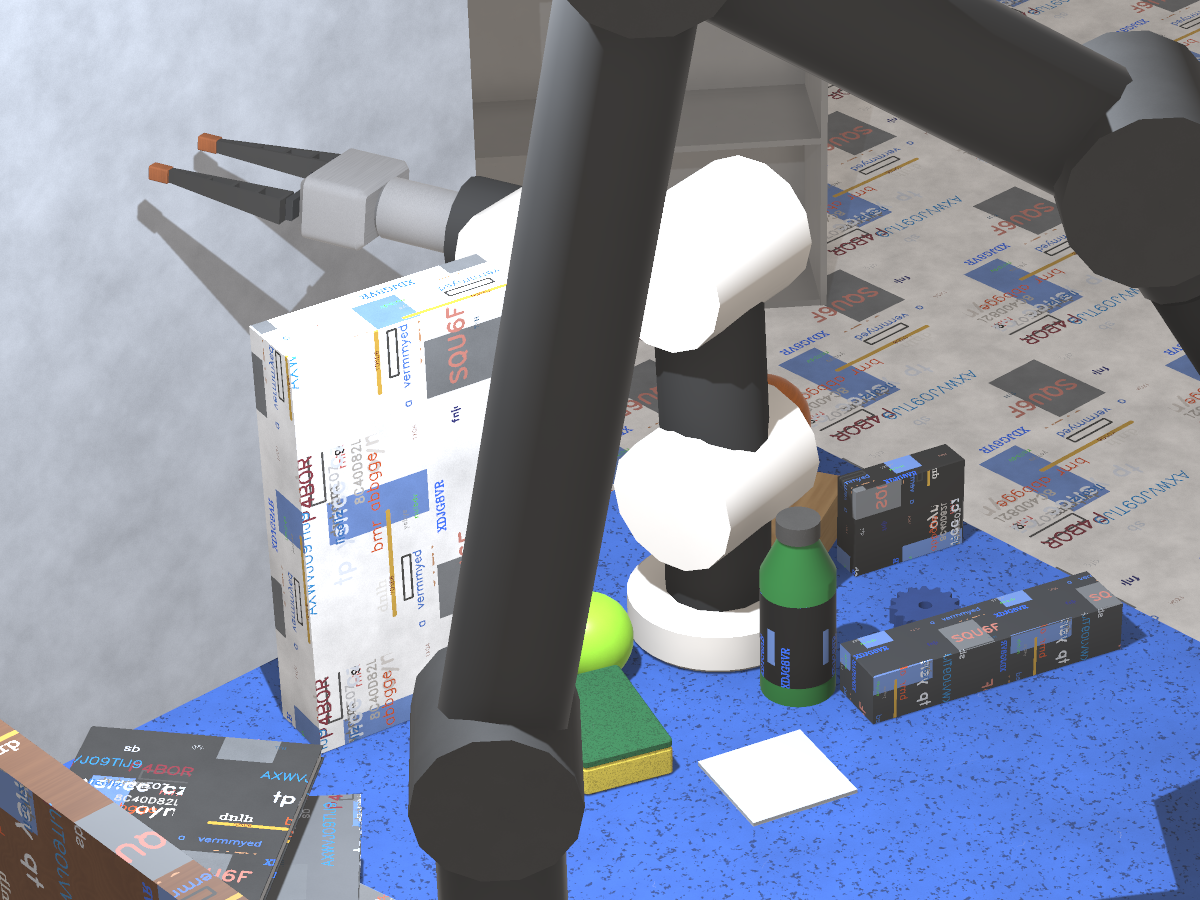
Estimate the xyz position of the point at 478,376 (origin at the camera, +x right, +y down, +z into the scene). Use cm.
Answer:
(-7.9, -4.8, 237.0)

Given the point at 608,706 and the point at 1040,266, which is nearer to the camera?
the point at 608,706

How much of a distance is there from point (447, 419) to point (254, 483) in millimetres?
607

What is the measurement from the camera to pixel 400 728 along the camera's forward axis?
2.458 m

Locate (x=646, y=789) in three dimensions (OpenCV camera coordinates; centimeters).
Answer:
(3.1, 22.4, 239.1)

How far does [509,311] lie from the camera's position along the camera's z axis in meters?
1.935

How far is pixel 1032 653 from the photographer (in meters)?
2.481

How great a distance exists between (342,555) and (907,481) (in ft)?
1.461

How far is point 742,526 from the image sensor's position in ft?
8.029

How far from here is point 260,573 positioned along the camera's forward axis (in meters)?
2.992

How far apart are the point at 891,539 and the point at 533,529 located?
67.5 cm

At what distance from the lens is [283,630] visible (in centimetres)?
242.5

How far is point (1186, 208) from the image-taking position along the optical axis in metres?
1.880

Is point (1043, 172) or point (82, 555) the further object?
point (82, 555)

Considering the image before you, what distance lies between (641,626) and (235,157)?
498 mm

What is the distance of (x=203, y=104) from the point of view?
2763 mm

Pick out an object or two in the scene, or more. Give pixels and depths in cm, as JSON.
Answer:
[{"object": "sponge", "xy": [619, 732], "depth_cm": 239.9}]

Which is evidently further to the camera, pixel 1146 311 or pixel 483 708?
pixel 1146 311
